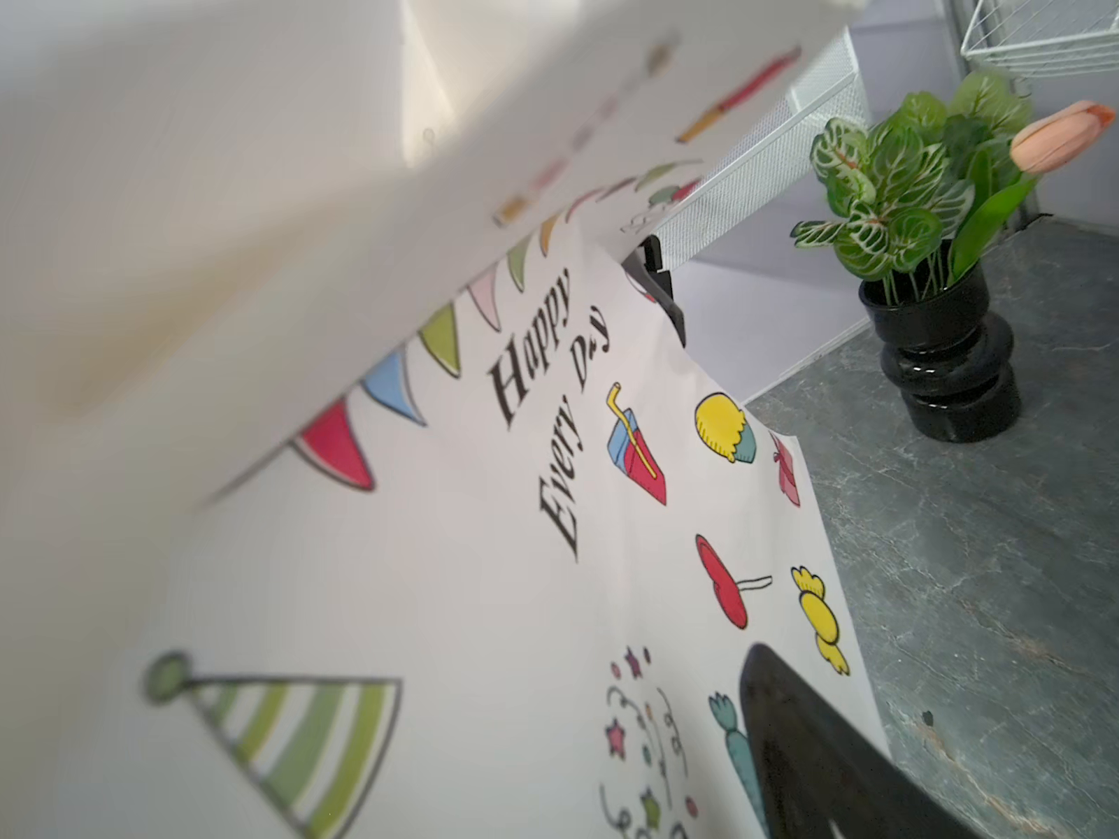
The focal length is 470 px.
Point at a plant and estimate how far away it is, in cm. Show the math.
Location: (922, 179)
Edges: (844, 266), (993, 73)
Apparent size = √((993 - 844)² + (266 - 73)²) = 244 px
Actual size ≈ 19.9 cm
Depth = focal length × actual size / apparent size = 470 × 19.9 / 244 = 38.3 cm
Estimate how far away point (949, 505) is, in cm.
45.9
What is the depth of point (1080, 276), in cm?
52.6
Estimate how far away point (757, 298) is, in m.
0.691
